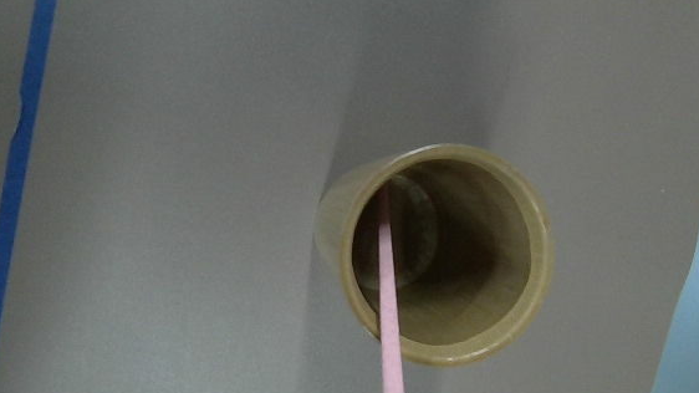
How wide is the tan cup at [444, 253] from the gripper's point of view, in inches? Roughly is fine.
3 in
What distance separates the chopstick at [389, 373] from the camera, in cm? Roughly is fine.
18 cm
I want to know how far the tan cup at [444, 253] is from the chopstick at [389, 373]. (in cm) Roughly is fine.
15 cm
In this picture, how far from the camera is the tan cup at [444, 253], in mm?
312 mm
